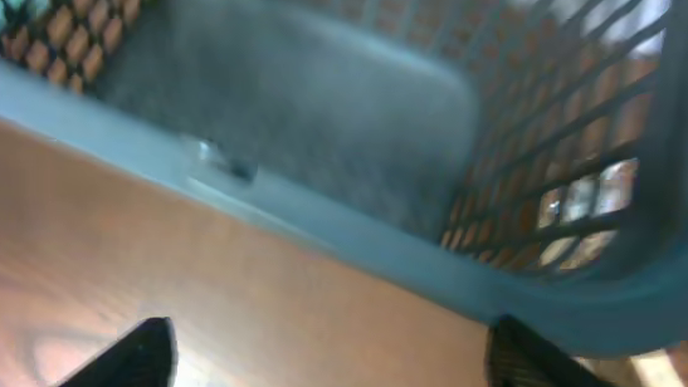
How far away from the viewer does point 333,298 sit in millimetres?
382

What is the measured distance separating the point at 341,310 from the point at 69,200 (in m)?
0.28

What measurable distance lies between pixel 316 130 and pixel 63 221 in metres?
0.26

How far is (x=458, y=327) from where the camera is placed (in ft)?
1.26

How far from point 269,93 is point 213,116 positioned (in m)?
0.06

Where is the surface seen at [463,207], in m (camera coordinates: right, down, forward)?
(0.111, 0.014, 0.381)

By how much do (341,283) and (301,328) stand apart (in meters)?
0.06

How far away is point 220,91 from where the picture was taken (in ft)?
1.32

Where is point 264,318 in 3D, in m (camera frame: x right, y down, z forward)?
(-0.073, 0.115, 0.370)

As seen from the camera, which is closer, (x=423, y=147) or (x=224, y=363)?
(x=224, y=363)

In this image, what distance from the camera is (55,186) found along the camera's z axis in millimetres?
389

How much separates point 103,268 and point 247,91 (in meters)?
0.22

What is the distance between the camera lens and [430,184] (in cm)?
39.1

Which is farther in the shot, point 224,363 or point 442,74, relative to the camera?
point 442,74

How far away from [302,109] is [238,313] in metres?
0.20

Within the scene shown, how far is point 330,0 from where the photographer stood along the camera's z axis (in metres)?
0.44

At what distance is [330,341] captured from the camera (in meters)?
0.37

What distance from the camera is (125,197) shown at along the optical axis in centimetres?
39.2

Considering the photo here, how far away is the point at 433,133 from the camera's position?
40.5 cm

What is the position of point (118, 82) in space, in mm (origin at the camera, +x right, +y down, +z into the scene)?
(-221, -109, 395)
